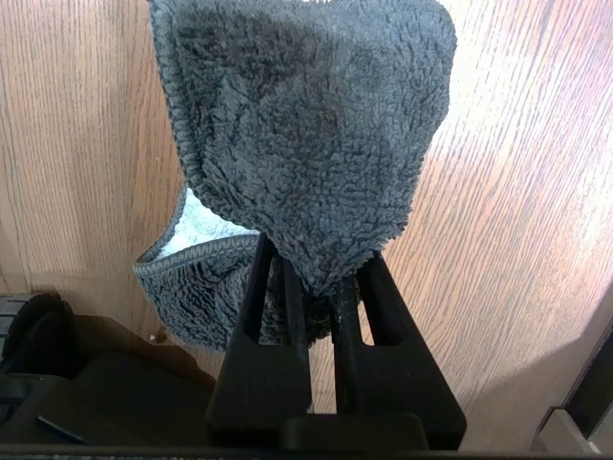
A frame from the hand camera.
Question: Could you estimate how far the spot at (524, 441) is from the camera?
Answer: 58.6 centimetres

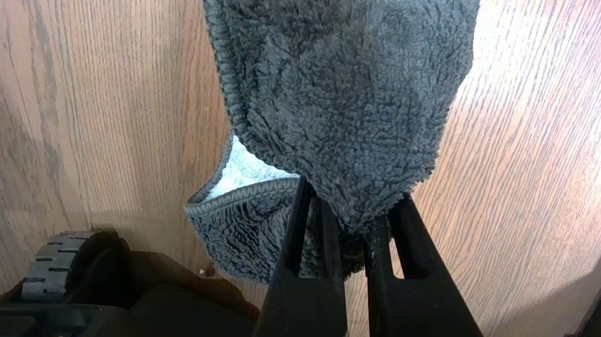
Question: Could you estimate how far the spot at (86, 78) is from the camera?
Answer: 43.3 centimetres

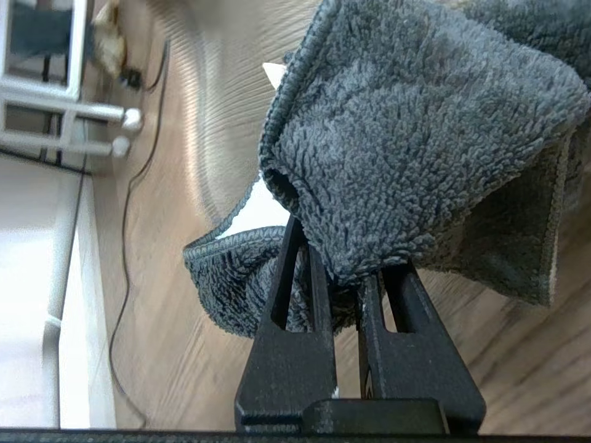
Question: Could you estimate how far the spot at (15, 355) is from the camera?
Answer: 192.8 centimetres

